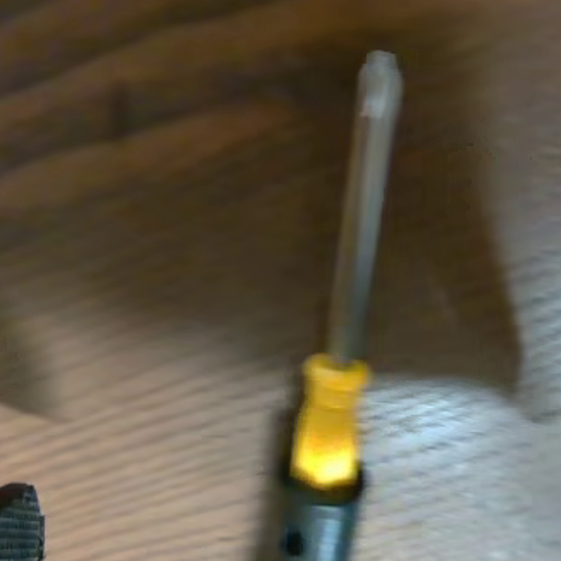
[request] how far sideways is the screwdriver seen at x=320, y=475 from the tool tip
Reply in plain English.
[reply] The left/right displacement of the screwdriver seen at x=320, y=475 relative to the tool tip is 0.2 cm right.
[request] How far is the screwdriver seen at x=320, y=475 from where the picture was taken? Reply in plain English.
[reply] Measured from the camera, the screwdriver seen at x=320, y=475 is 11.4 cm away.
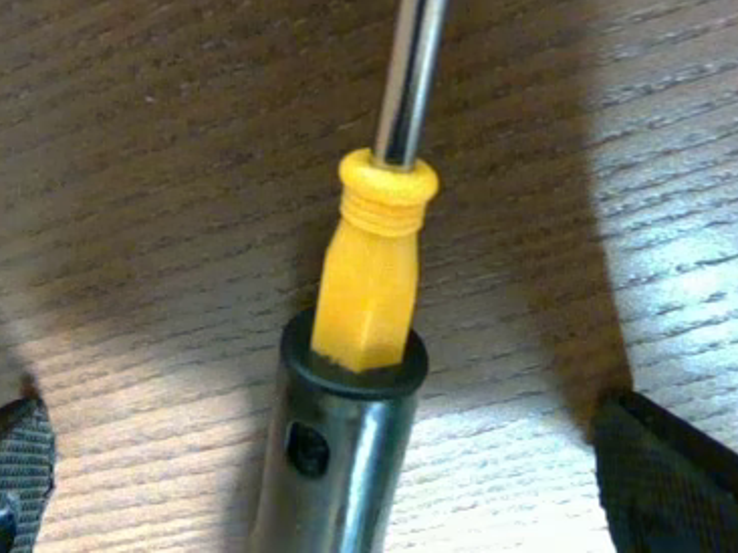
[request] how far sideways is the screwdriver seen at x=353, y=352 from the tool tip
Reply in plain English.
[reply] The left/right displacement of the screwdriver seen at x=353, y=352 relative to the tool tip is 0.3 cm right.
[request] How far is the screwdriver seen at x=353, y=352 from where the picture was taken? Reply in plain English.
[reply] Measured from the camera, the screwdriver seen at x=353, y=352 is 7.5 cm away.
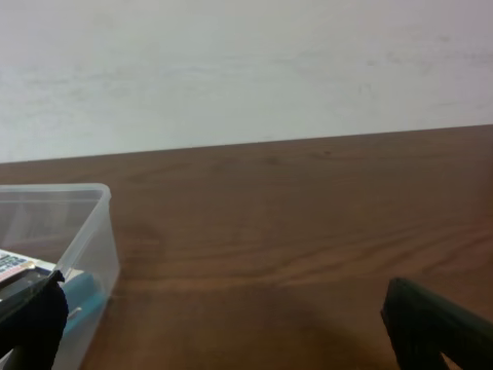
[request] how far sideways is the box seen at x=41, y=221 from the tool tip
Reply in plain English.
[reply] The left/right displacement of the box seen at x=41, y=221 relative to the tool tip is 18.8 cm left.
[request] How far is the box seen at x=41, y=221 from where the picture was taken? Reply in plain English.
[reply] Measured from the camera, the box seen at x=41, y=221 is 34.2 cm away.
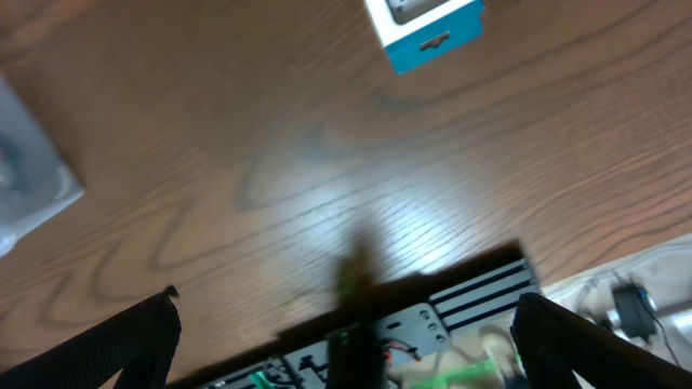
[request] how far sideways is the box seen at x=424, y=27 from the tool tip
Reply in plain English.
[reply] The left/right displacement of the box seen at x=424, y=27 relative to the tool tip is 5.9 cm right.
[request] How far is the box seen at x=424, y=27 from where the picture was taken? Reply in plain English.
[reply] Measured from the camera, the box seen at x=424, y=27 is 25.8 cm away.
